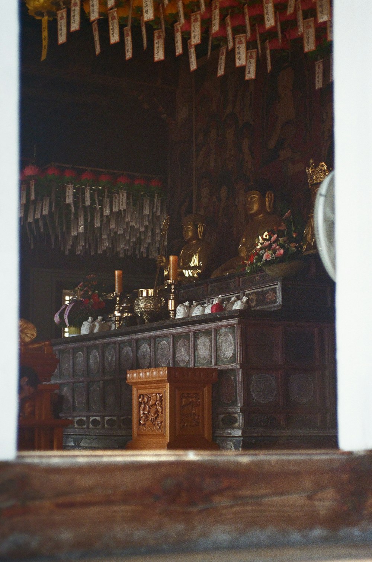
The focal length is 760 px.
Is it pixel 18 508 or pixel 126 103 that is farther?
pixel 126 103

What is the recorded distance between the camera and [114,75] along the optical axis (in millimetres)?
9766

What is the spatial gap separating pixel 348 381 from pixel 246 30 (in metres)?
4.74

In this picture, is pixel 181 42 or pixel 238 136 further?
pixel 238 136

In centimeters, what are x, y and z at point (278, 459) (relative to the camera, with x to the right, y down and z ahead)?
(27, 51, 217)

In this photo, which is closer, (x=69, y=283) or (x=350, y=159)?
(x=350, y=159)

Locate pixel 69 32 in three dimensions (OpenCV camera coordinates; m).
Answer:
(-1.46, -3.11, 9.46)

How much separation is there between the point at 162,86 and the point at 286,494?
865 cm

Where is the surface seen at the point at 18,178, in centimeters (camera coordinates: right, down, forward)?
(-47, -29, 213)

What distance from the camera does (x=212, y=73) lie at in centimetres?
978

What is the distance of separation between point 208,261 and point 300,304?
3012 mm

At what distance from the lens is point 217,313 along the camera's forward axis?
5641 millimetres

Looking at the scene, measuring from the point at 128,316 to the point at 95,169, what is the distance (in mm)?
3638

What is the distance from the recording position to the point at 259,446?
532 cm

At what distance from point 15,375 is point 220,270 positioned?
19.7 ft

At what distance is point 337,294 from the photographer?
241cm

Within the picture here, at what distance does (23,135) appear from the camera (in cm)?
1044

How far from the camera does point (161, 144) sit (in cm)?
1110

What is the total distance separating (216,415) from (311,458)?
11.2 feet

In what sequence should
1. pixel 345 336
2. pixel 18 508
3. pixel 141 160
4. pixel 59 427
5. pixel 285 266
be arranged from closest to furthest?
pixel 18 508 → pixel 345 336 → pixel 59 427 → pixel 285 266 → pixel 141 160

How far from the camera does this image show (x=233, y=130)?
934cm

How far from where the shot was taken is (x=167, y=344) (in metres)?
6.23

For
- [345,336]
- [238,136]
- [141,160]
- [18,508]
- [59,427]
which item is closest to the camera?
[18,508]
